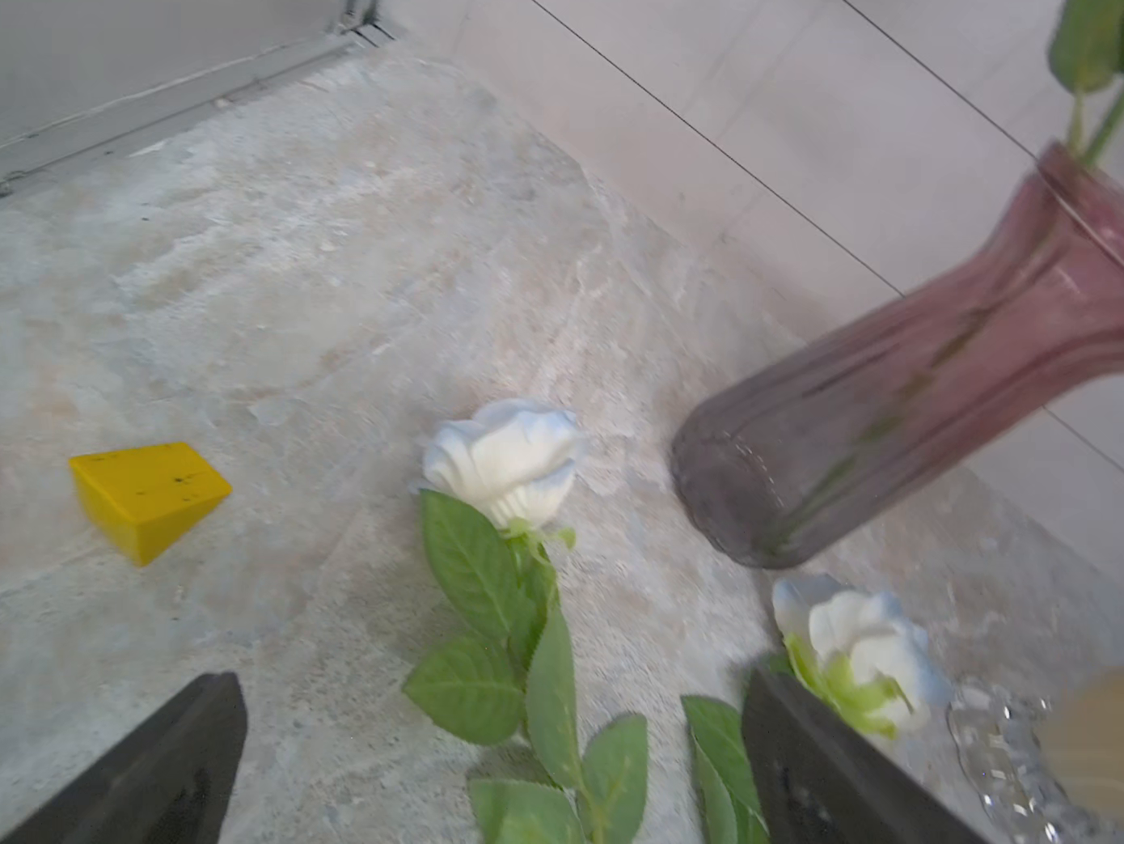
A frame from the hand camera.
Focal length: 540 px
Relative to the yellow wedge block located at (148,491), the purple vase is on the right in the image.
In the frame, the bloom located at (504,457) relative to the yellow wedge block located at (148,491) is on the right.
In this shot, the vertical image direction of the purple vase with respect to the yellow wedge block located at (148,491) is up.
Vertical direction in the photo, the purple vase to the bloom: down.
